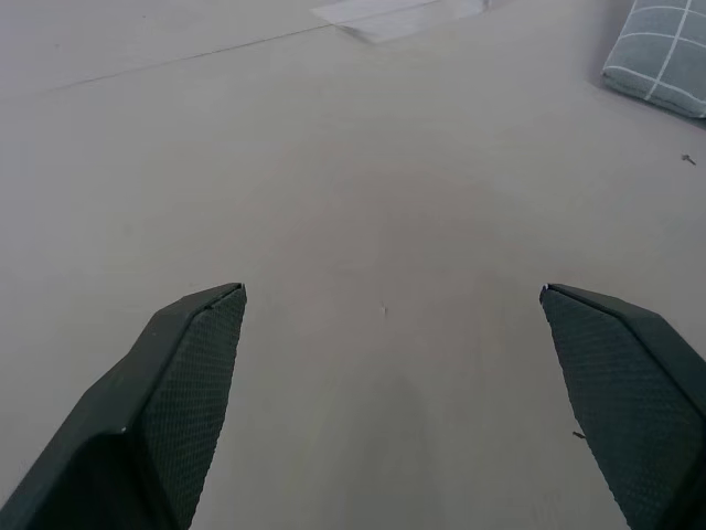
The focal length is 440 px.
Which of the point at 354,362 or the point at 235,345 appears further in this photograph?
the point at 354,362

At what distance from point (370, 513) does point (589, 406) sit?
0.184ft

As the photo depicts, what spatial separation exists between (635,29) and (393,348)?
296mm

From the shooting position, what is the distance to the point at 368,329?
13.8 cm

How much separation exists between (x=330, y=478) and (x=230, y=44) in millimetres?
246

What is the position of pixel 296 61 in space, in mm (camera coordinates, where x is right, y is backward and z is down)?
(-33, -251, -120)

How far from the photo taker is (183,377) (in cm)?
6.7

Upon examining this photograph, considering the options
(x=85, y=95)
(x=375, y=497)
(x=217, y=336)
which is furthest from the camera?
(x=85, y=95)

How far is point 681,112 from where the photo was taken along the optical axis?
10.30 inches

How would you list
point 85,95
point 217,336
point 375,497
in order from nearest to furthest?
1. point 217,336
2. point 375,497
3. point 85,95

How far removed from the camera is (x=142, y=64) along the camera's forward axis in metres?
0.232

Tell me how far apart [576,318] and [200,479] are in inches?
3.02

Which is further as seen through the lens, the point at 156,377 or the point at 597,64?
the point at 597,64

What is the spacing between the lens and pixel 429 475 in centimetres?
11.1

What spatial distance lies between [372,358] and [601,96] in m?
0.241

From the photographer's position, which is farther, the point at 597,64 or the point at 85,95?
the point at 597,64

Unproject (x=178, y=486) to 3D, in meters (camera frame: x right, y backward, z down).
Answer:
(-0.026, -0.064, 0.033)

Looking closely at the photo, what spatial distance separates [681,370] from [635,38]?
30.7cm

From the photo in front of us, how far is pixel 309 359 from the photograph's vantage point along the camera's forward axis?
0.127 m

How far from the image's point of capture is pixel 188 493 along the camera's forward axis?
0.067 m

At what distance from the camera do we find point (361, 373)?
0.128m

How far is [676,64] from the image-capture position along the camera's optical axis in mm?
265

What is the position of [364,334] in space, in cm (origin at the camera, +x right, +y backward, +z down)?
(0.4, -13.7, 2.1)
